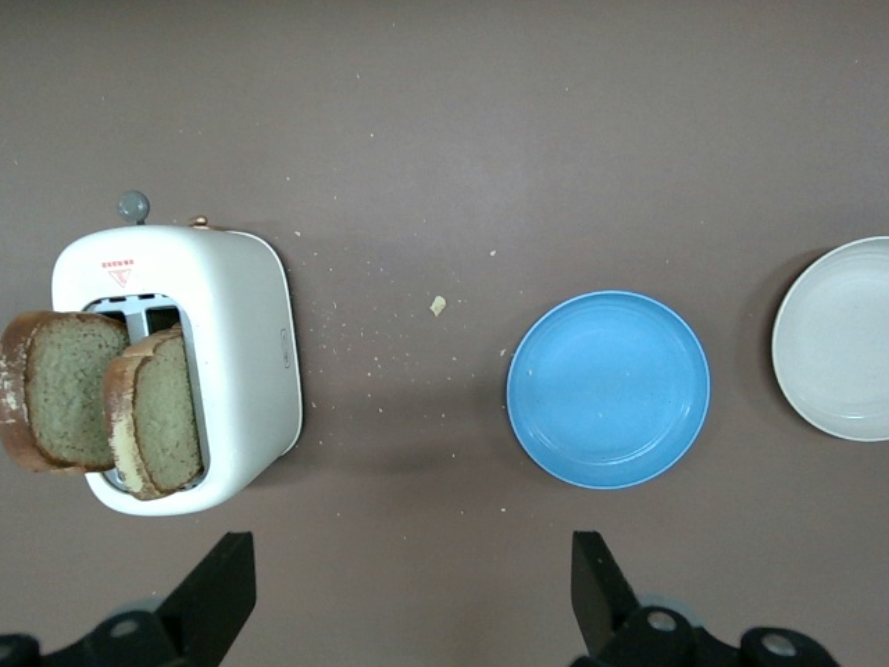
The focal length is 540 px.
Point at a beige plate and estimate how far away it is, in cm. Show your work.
Location: (839, 342)
Opposite edges: (829, 252), (829, 434)
Size in pixels = 434 - 252 = 182 px
Actual size ≈ 17.9 cm
Depth = focal length × actual size / size in pixels = 540 × 17.9 / 182 = 53.1 cm
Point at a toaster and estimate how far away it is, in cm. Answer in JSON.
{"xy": [238, 361], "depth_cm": 41.5}
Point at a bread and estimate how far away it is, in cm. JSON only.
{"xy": [68, 389], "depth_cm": 34.6}
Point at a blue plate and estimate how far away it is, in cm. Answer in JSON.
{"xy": [609, 389], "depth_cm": 54.7}
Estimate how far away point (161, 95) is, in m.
0.529
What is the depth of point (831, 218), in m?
0.523
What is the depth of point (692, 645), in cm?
9.7
